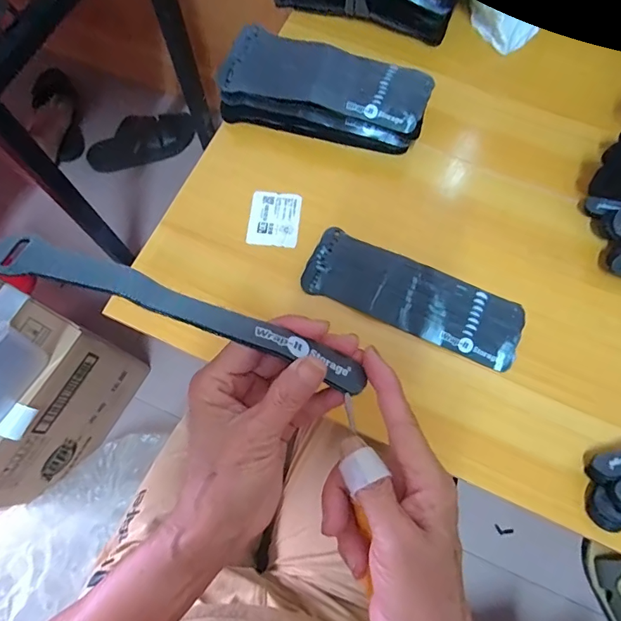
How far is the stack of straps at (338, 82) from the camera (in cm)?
45.4
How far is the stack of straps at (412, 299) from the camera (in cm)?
40.5
